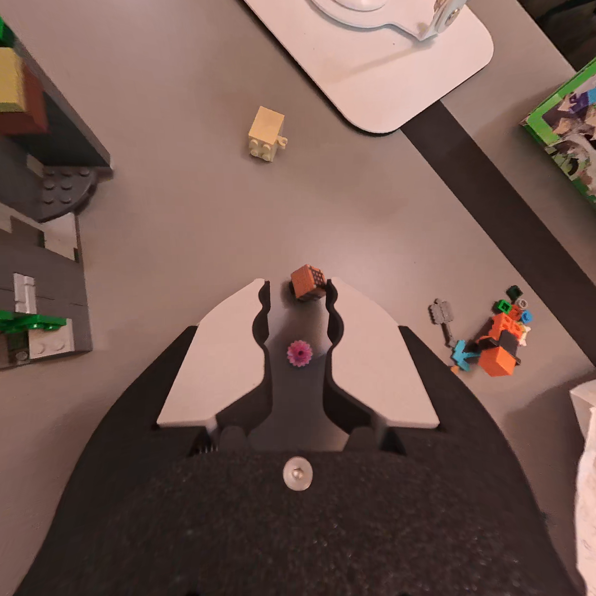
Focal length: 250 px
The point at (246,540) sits 4.1 cm from the camera.
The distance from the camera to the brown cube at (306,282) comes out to 14.0 cm.
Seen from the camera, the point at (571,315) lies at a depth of 18.5 cm.
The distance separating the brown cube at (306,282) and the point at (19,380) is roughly 15.5 cm.
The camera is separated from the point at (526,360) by 17.3 cm.
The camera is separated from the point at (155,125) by 16.0 cm.
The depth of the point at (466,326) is 17.0 cm.
